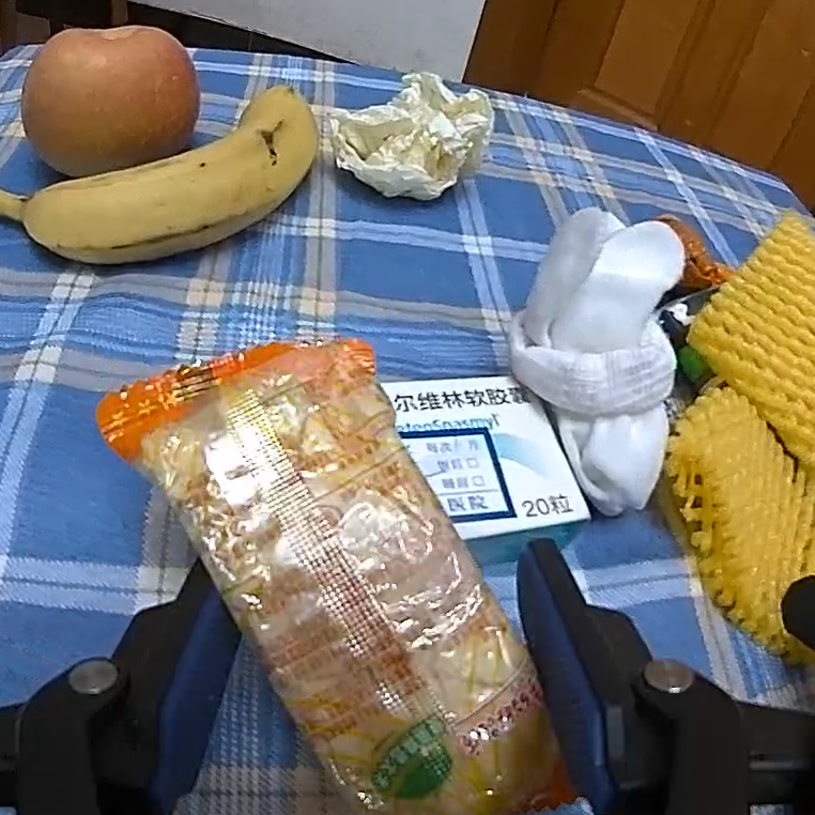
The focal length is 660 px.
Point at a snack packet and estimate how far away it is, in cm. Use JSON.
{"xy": [323, 536], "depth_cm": 10.1}
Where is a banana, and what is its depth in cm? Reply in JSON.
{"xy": [181, 203], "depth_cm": 20.1}
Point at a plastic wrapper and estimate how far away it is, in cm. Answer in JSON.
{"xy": [412, 145], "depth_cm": 25.6}
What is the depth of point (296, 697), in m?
0.09
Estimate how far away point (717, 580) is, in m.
0.17
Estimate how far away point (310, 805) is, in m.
0.12
